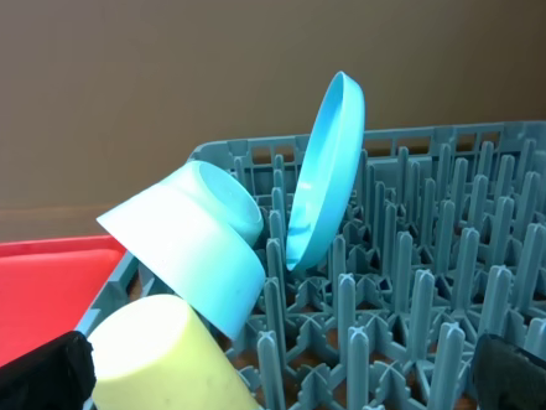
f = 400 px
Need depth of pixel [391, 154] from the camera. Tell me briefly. 56 centimetres from the camera.
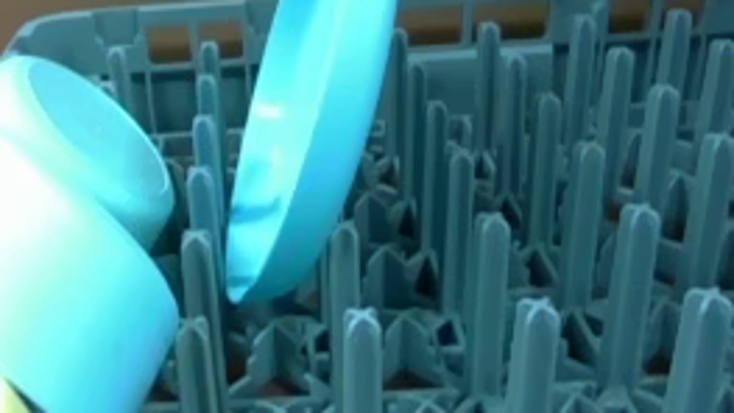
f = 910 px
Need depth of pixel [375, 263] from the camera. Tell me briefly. 42 centimetres from the camera.
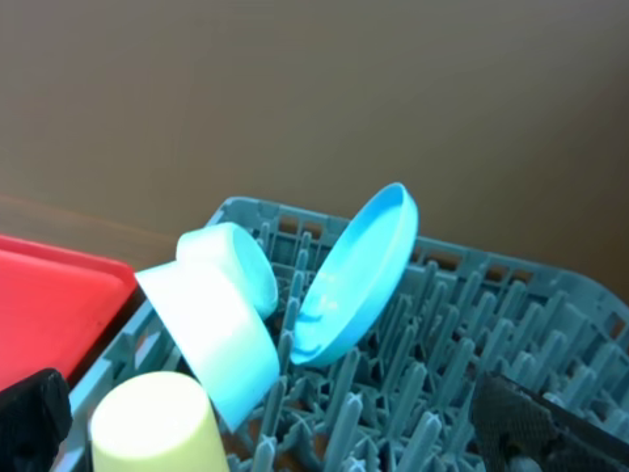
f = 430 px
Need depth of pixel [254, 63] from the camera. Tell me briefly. 54 centimetres from the camera.
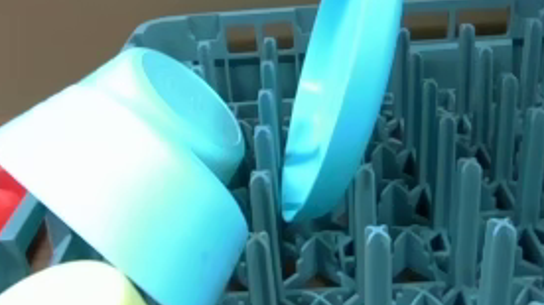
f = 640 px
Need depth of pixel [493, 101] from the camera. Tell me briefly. 52 centimetres from the camera.
